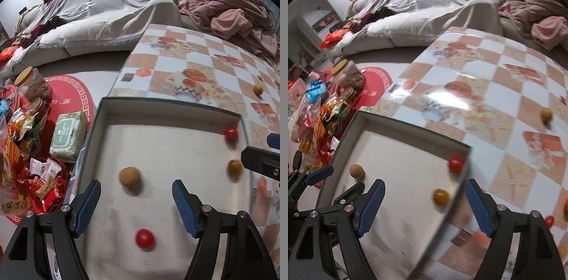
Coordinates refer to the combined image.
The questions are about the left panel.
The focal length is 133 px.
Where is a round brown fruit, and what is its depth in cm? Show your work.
Position in the image: (130, 177)
Opposite edges: (122, 169), (138, 185)
Apparent size = √((138 - 122)² + (185 - 169)²) = 23 px
Actual size ≈ 2.5 cm
Depth = focal length × actual size / apparent size = 133 × 2.5 / 23 = 14.5 cm
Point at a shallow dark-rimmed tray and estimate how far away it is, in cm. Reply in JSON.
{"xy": [163, 103], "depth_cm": 16.5}
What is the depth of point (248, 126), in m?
0.176
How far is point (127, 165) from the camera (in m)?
0.168
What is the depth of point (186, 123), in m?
0.183
